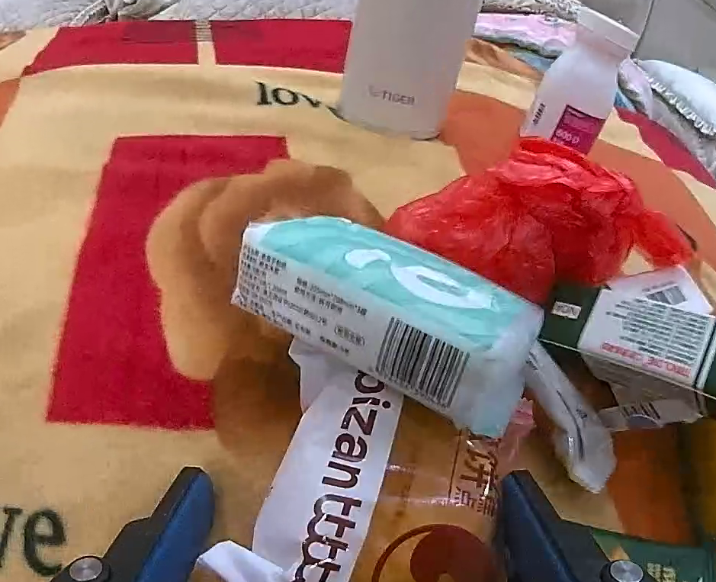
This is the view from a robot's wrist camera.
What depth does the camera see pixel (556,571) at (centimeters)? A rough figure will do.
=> 7
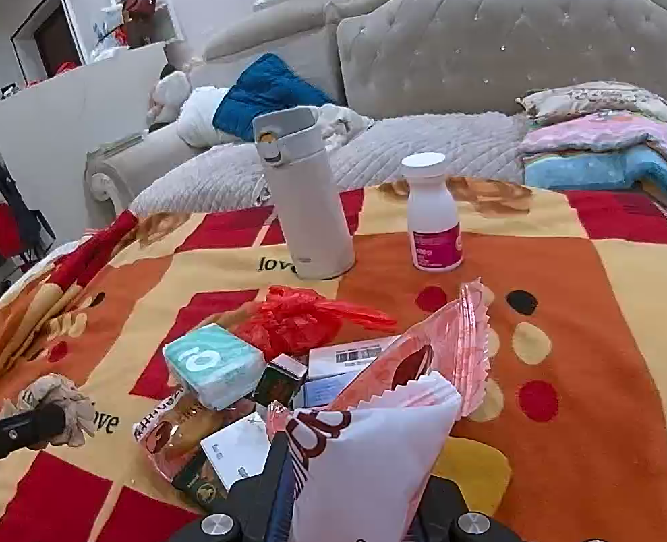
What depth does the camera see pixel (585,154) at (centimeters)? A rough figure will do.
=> 81
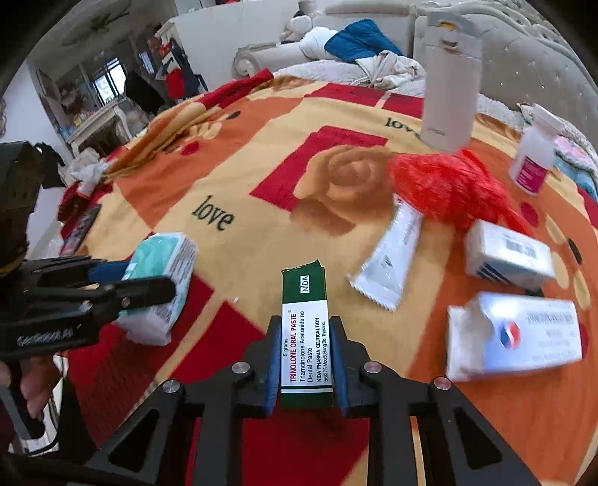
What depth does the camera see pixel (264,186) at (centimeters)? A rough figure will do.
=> 21
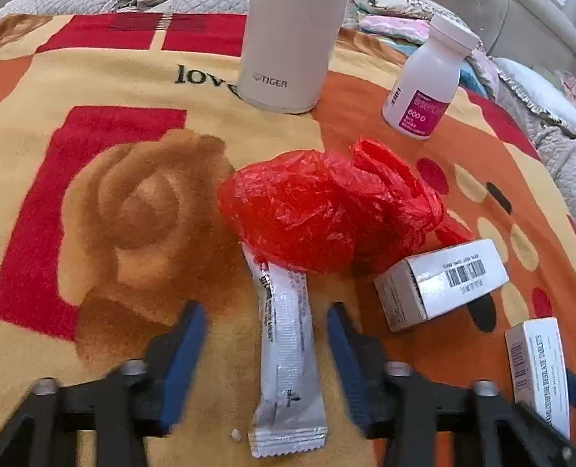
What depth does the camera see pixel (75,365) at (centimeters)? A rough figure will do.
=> 10
